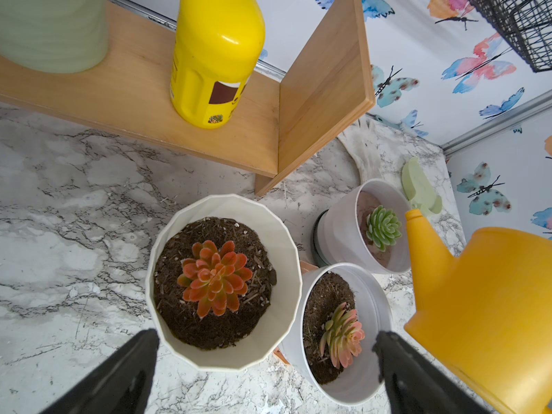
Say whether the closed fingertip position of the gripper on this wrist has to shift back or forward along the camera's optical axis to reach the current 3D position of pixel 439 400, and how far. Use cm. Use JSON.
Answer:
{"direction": "back", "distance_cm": 3.5}

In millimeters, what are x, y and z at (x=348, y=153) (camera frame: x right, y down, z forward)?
(159, -110, 523)

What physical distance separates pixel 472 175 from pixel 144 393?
37.06 inches

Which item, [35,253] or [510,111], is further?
[510,111]

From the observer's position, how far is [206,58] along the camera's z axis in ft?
0.63

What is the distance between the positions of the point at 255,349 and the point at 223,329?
0.04m

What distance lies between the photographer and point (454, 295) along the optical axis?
0.20 metres

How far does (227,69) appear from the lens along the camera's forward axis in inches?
7.90

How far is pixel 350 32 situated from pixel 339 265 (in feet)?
0.73

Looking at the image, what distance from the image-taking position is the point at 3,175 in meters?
0.23

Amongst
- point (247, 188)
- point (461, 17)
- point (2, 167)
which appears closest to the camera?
point (2, 167)

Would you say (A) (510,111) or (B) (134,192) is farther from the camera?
(A) (510,111)

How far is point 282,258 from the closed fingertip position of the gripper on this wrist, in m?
0.16

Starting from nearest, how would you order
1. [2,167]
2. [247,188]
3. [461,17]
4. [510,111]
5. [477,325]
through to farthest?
[477,325] < [2,167] < [247,188] < [461,17] < [510,111]

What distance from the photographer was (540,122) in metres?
0.63

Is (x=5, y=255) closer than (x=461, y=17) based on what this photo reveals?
Yes

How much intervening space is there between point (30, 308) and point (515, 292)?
0.41 m

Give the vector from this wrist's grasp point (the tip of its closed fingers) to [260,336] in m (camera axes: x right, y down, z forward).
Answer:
(-0.011, 0.064, 0.125)

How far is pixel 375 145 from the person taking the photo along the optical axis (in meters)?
0.57

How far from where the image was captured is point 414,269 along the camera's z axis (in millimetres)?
235

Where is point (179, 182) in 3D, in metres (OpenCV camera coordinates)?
(-0.136, -0.032, 0.320)

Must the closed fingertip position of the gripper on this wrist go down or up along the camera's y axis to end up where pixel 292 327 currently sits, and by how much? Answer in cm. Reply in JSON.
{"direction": "down", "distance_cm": 5.9}

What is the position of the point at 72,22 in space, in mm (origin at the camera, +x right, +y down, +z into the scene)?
(-162, -138, 180)

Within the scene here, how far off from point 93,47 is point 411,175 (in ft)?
2.17

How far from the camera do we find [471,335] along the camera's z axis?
17.4 centimetres

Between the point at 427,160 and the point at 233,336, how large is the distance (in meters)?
0.71

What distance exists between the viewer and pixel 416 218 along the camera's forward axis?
24.2cm
